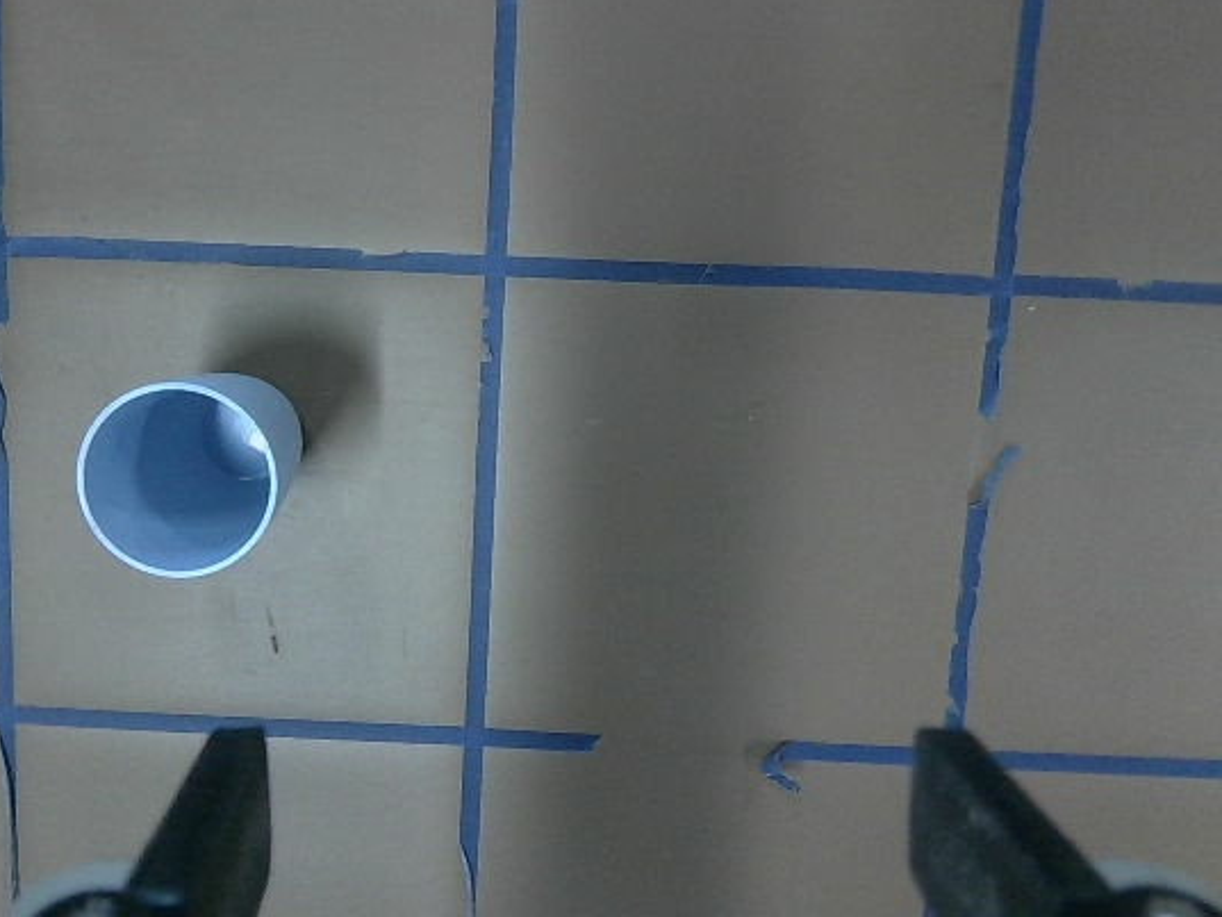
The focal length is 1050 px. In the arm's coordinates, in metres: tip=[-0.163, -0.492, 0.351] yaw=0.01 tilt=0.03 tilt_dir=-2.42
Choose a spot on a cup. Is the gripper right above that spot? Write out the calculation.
Cup: pixel (187, 460)
Going straight down, the gripper lands at: (542, 400)
Error right in the image ≈ -0.173 m
Error up in the image ≈ -0.027 m
Image right, in the arm's axes = (cos(yaw), sin(yaw)) = (cos(0.01), sin(0.01)) = (1.000, 0.010)
Image up, in the arm's axes = (-sin(yaw), cos(yaw)) = (-0.010, 1.000)
Move = error right · image right + error up · image up = -0.173 · (1.000, 0.010) + (-0.027) · (-0.010, 1.000) = (-0.173, -0.029) m
New position = tip + move = (-0.163, -0.492) + (-0.173, -0.029) = (-0.336, -0.521) m
Distance to move = √((-0.173)² + (-0.029)²) = 0.175 m
Lined up (within 0.02 m)? 0.175 ≥ 0.02, so no
